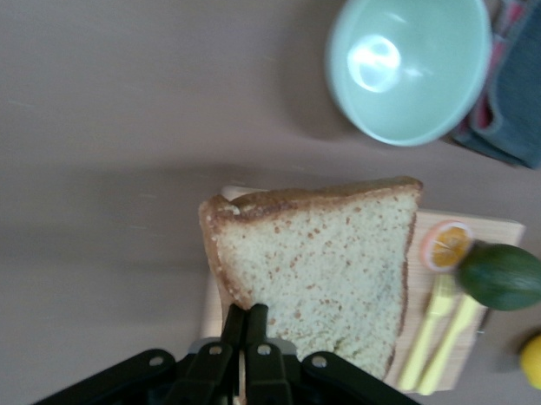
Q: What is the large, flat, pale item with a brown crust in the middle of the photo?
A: A slice of bread
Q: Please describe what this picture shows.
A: A black gripper is positioned by a large slice of bread on a wooden board, with an orange slice, a dark green avocado-like item, yellow utensils, a pale green bowl and a folded blue cloth nearby on a grey surface.
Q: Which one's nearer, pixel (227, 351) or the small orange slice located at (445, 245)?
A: pixel (227, 351)
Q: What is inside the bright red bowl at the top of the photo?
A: The bowl is pale green and looks empty.
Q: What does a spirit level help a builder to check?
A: Whether a surface is level or plumb
